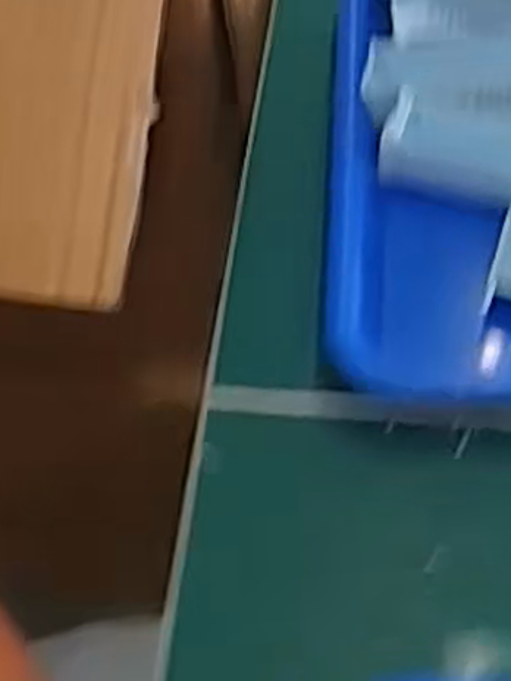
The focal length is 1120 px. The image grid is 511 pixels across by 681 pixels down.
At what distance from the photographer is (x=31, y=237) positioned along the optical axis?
41.8 centimetres

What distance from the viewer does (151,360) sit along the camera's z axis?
0.766 meters

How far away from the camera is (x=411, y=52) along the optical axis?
46.0 cm

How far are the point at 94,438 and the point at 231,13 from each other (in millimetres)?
369

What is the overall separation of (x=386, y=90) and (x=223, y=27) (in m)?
0.106

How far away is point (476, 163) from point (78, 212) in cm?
15.5

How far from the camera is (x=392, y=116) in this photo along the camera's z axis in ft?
1.415

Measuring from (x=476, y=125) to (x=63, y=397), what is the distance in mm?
424

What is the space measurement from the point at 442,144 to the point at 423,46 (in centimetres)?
5.3

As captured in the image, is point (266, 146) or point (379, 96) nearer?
point (379, 96)

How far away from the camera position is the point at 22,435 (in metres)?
0.787

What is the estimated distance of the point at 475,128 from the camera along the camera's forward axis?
0.436m

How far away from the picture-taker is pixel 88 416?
2.562 feet

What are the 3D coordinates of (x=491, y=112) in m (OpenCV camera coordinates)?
(0.094, -0.091, 0.433)

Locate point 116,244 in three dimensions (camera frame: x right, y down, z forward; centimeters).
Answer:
(-5.2, -3.7, 42.4)

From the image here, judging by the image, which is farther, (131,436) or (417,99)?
(131,436)

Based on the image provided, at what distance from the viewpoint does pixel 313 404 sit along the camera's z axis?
411 millimetres

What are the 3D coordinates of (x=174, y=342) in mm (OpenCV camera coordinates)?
(-54, 0, 760)

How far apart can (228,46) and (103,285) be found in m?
0.157

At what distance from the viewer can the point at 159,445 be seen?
788mm
